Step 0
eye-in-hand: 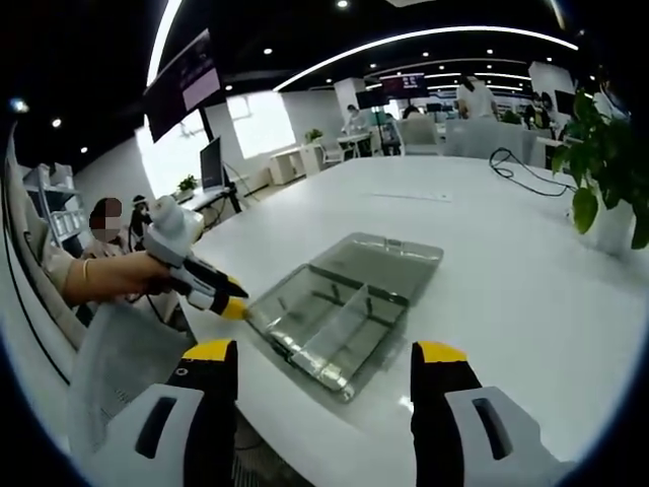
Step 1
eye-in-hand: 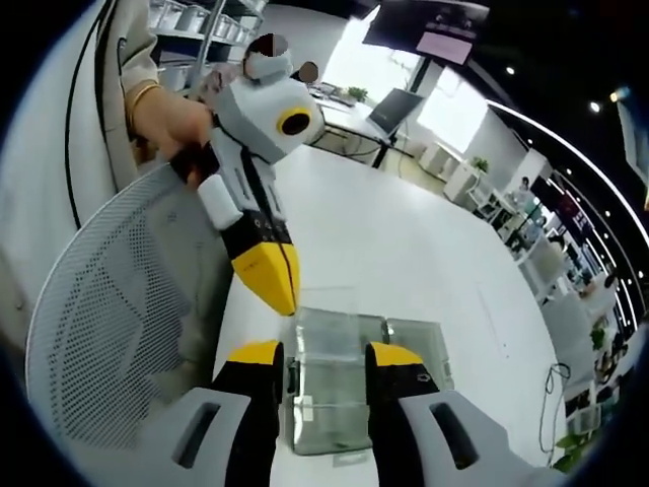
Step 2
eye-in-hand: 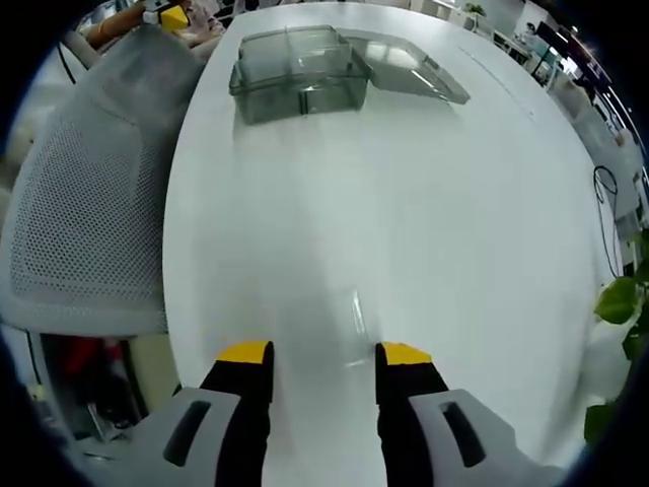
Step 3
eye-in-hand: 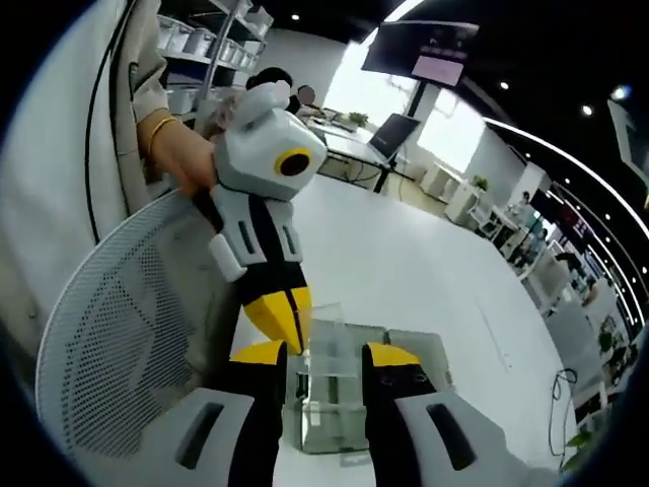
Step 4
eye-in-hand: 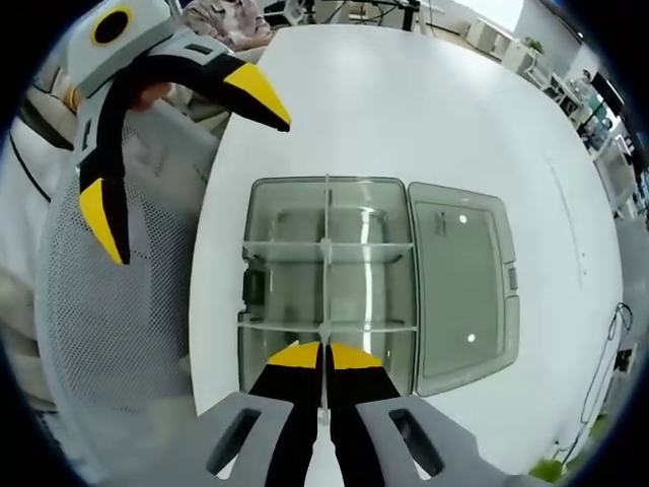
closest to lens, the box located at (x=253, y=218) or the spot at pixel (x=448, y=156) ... box located at (x=253, y=218)
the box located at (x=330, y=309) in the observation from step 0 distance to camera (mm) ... 275
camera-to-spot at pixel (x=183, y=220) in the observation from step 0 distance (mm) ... 215
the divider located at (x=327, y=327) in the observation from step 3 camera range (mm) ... 141
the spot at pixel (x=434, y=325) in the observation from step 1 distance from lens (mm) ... 291
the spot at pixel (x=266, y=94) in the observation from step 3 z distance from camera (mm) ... 116
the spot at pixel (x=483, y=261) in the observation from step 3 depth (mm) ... 714
